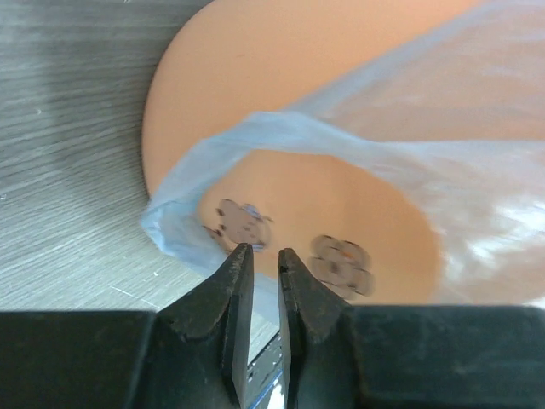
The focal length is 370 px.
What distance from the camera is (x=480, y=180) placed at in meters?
0.10

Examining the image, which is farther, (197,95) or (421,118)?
(197,95)

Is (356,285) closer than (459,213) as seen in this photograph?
No

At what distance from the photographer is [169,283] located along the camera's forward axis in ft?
0.88

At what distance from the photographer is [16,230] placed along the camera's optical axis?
170 mm

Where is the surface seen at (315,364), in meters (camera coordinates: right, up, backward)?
(0.006, -0.022, -0.049)

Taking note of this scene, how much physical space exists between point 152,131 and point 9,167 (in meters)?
0.07

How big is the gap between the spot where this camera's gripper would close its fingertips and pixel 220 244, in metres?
0.05

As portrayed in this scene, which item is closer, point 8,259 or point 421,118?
point 421,118

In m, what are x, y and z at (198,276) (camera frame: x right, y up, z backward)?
(-0.059, -0.058, -0.294)

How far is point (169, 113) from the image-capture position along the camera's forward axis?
0.633ft

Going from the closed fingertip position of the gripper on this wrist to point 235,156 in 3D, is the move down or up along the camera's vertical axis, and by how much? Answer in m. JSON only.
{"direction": "up", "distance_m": 0.039}

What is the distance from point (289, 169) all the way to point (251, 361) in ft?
1.06

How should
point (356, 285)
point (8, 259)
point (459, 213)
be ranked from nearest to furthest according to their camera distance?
point (459, 213)
point (356, 285)
point (8, 259)

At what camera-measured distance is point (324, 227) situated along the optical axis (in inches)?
5.77

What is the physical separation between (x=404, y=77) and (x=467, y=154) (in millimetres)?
33

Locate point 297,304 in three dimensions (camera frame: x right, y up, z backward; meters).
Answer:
(0.006, -0.023, -0.085)

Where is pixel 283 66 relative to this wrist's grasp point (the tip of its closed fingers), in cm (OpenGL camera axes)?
(0.8, 7.5, -0.2)

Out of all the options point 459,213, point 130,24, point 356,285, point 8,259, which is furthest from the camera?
point 130,24

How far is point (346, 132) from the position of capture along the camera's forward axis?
122 mm

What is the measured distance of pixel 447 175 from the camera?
0.344 feet

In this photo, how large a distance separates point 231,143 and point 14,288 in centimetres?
13.0

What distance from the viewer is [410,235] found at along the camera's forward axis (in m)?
0.12

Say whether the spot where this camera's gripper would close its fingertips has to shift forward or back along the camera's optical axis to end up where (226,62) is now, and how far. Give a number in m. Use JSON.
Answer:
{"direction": "forward", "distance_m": 0.020}

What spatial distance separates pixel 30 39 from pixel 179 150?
0.260ft

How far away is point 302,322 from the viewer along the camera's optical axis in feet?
0.24

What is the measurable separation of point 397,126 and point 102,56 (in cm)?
15.4
